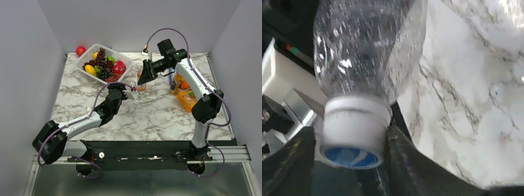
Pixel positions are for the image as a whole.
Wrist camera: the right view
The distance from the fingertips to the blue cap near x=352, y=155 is 1.4 centimetres.
